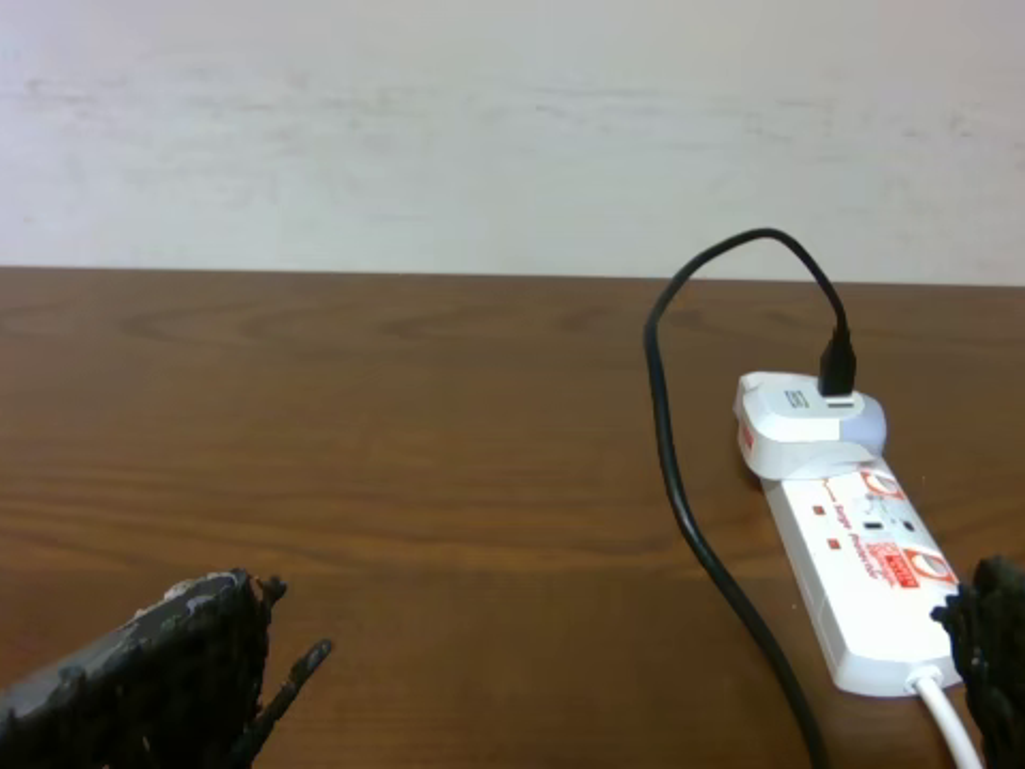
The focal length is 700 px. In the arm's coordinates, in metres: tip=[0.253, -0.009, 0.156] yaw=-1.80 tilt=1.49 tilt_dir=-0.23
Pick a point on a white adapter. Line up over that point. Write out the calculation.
White adapter: pixel (872, 569)
Spot straight below the gripper: below the image
Gap right in the image ≈ 0.116 m
Gap up in the image ≈ 0.148 m
Image right, in the arm's axes = (cos(yaw), sin(yaw)) = (cos(-1.80), sin(-1.80)) = (-0.227, -0.974)
Image up, in the arm's axes = (-sin(yaw), cos(yaw)) = (0.974, -0.227)
Move = gap right · image right + gap up · image up = 0.116 · (-0.227, -0.974) + 0.148 · (0.974, -0.227) = (0.118, -0.147) m
Goal = tip + move = (0.253, -0.009) + (0.118, -0.147) = (0.371, -0.156) m
Distance to move = √(0.118² + (-0.147)²) = 0.189 m
Lined up already (within 0.02 m)? 0.189 ≥ 0.02, so no
